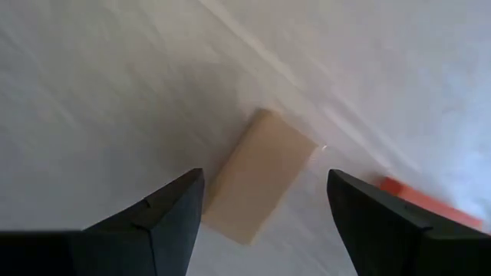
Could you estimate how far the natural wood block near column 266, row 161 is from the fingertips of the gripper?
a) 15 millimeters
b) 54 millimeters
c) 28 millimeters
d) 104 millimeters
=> a
